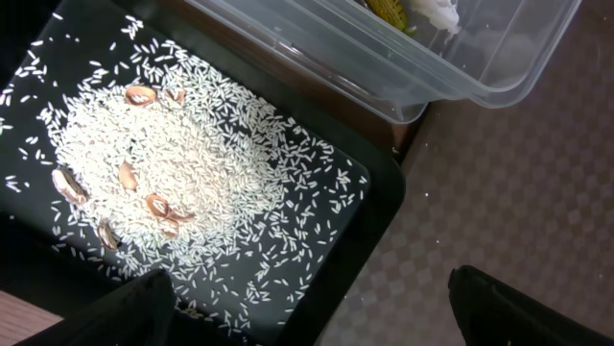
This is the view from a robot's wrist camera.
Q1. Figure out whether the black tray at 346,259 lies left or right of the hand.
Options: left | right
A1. right

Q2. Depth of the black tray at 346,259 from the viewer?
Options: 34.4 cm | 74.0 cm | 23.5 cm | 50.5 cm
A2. 23.5 cm

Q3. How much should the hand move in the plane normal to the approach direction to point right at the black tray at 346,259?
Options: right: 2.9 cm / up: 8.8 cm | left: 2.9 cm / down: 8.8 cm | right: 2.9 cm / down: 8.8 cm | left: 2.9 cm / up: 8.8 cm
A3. right: 2.9 cm / down: 8.8 cm

